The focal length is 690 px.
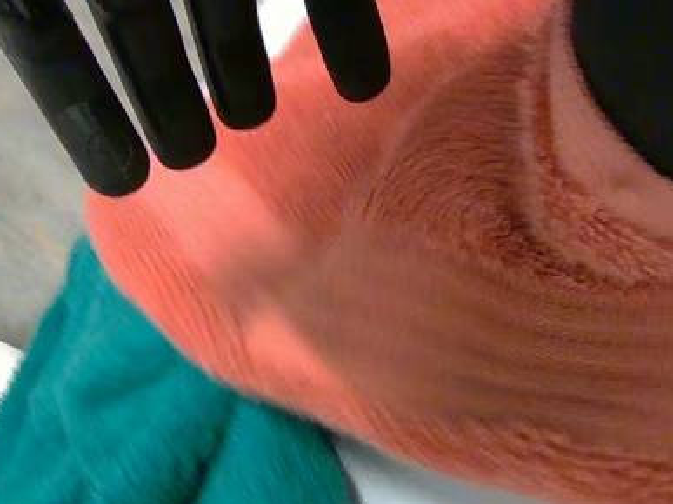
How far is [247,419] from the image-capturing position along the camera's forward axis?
0.17m

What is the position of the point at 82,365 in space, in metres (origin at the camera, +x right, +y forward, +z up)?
(-0.080, 0.214, -0.036)

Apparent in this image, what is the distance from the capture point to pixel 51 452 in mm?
280

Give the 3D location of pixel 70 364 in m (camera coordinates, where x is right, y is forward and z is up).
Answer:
(-0.087, 0.221, -0.037)

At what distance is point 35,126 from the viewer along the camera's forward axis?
503mm

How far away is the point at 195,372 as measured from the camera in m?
0.18

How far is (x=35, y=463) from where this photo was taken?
0.29 meters

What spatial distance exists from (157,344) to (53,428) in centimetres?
12.1

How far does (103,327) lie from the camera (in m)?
0.21

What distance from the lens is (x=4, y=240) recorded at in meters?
0.52

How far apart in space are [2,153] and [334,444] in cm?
42.8

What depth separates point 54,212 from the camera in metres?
0.53

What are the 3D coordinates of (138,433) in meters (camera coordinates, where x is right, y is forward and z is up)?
(-0.050, 0.172, -0.046)

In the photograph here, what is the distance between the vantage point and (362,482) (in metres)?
0.17
